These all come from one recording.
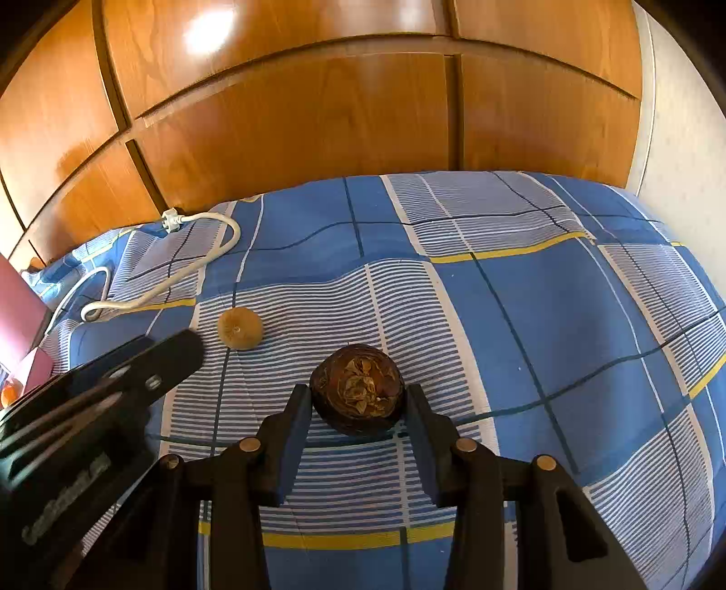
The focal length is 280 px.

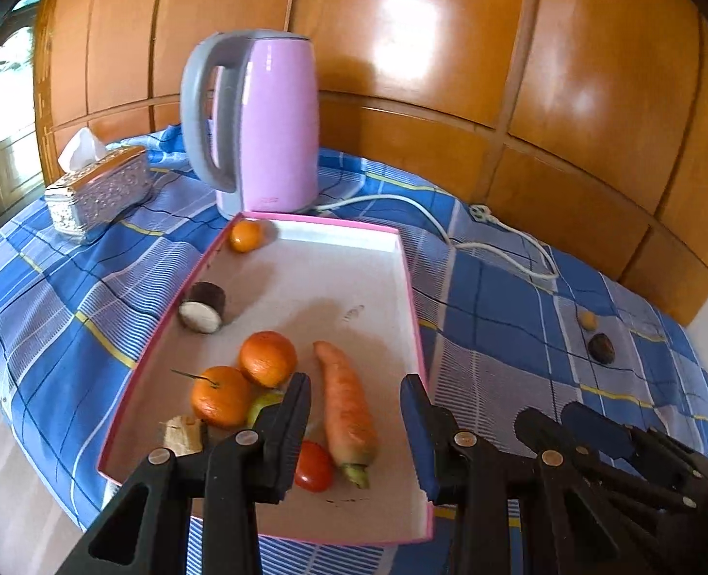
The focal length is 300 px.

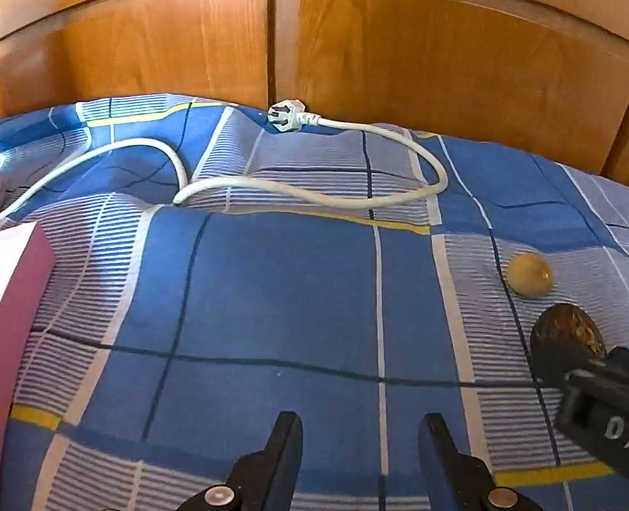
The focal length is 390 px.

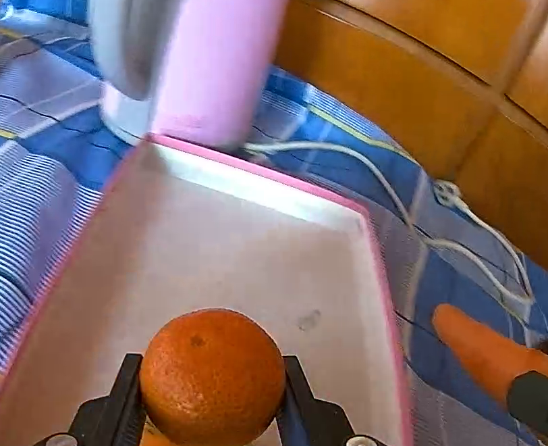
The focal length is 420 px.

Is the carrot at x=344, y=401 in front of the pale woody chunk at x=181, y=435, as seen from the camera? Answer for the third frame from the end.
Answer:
No.
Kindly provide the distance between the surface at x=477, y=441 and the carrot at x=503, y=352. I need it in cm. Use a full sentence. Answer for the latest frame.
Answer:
The carrot at x=503, y=352 lies at a distance from the surface at x=477, y=441 of about 14.6 cm.
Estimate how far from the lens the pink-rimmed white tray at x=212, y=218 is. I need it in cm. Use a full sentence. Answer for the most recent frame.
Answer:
The depth at the pink-rimmed white tray at x=212, y=218 is 29.1 cm.
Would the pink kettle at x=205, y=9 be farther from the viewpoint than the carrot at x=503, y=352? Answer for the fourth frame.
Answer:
Yes.
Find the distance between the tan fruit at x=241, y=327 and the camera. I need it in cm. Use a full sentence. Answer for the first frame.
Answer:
The camera is separated from the tan fruit at x=241, y=327 by 14.5 cm.
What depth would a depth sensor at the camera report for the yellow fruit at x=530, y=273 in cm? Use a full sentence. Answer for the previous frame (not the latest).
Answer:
The yellow fruit at x=530, y=273 lies at roughly 18.6 cm from the camera.
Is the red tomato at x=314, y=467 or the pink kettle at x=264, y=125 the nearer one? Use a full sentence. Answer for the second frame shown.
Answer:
For the red tomato at x=314, y=467 versus the pink kettle at x=264, y=125, closer to the camera is the red tomato.
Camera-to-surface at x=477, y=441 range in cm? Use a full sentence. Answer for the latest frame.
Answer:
The surface at x=477, y=441 has a depth from the camera of 23.9 cm.
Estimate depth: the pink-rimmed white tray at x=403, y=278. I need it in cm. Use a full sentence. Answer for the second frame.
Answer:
From where the picture was taken, the pink-rimmed white tray at x=403, y=278 is about 26.7 cm away.
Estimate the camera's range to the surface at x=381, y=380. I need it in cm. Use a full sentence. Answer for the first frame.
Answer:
The camera is separated from the surface at x=381, y=380 by 10.8 cm.
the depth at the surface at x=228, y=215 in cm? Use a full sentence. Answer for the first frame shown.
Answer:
Along the camera's viewing axis, the surface at x=228, y=215 is 25.2 cm out.
